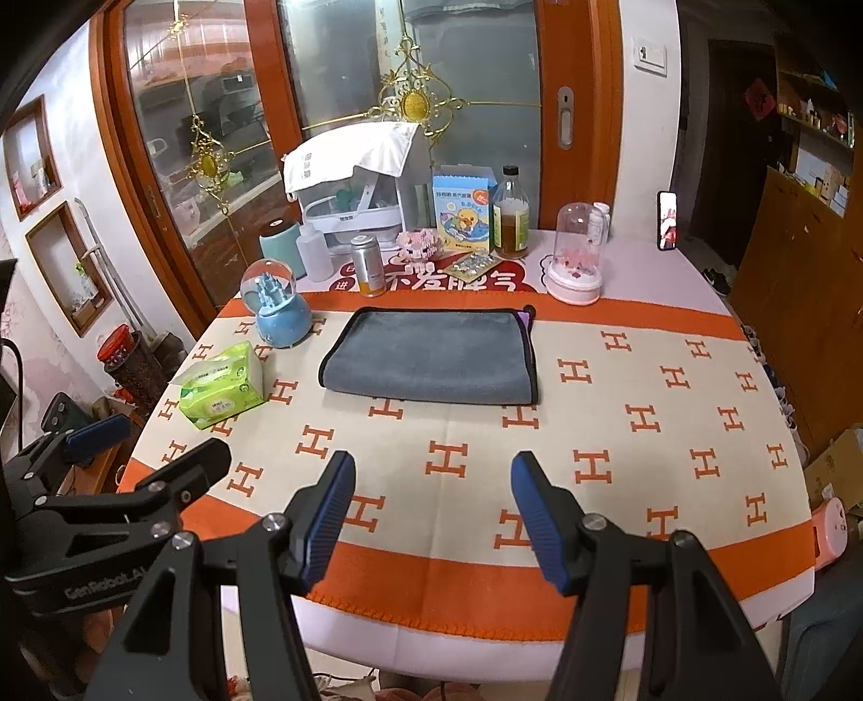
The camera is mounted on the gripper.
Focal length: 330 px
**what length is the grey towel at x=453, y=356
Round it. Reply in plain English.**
12 inches, roughly.

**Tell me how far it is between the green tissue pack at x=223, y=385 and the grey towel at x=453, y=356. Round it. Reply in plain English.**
I get 13 inches.

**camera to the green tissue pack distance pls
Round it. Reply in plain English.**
Depth: 16 inches.

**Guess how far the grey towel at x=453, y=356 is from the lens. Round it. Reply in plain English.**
The camera is 18 inches from the grey towel at x=453, y=356.

